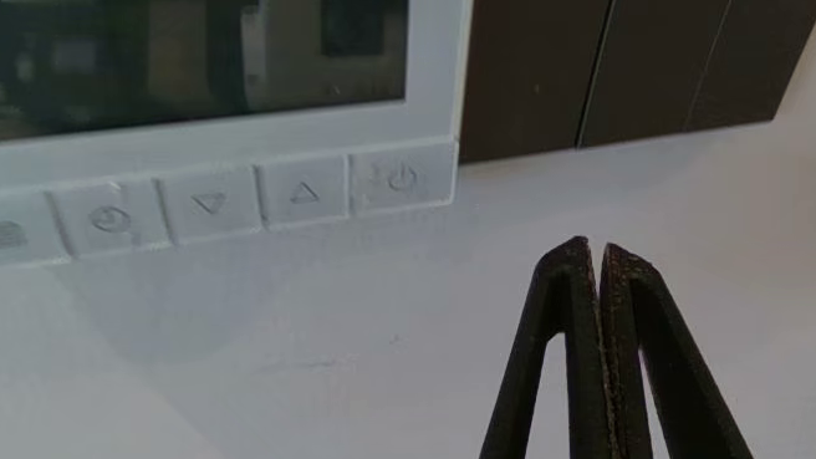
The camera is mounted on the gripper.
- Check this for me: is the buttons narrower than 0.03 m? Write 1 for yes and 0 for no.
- 1
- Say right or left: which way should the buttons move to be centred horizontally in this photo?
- Right.
